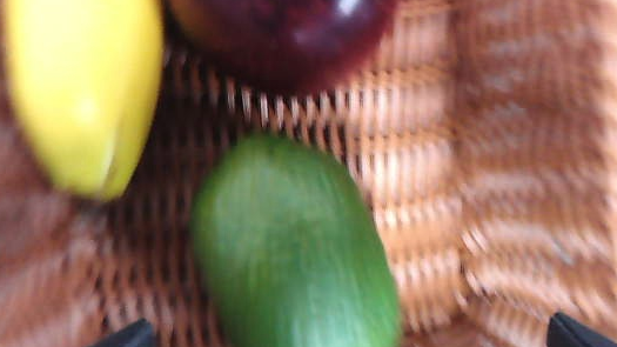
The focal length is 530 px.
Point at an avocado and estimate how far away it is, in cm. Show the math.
Location: (290, 255)
Edges: (216, 304), (380, 240)
Size in the image = √((380 - 216)² + (304 - 240)²) = 176 px
Real size ≈ 5.0 cm
Depth = focal length · real size / size in the image = 530 · 5.0 / 176 = 15.1 cm
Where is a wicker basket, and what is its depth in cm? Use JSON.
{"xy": [489, 132], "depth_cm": 18.6}
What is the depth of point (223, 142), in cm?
18.5
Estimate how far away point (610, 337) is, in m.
0.161
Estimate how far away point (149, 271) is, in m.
0.183
